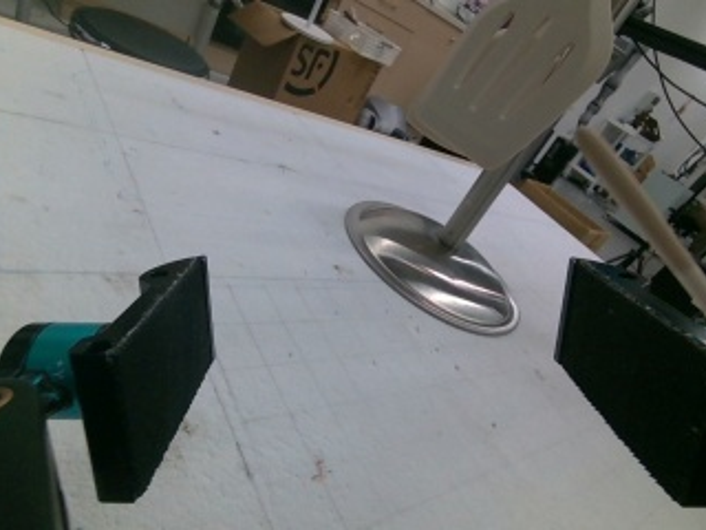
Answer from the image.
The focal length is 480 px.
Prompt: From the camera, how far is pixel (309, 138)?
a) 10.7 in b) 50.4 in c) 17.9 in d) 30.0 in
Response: c) 17.9 in

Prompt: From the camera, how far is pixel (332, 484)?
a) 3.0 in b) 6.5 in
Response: b) 6.5 in

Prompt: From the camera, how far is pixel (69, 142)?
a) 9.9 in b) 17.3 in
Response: a) 9.9 in

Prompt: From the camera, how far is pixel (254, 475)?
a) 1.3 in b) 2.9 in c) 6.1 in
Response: c) 6.1 in

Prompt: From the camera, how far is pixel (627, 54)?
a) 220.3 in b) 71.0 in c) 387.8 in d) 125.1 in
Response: d) 125.1 in

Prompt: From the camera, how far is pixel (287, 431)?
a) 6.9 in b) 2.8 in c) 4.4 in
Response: a) 6.9 in

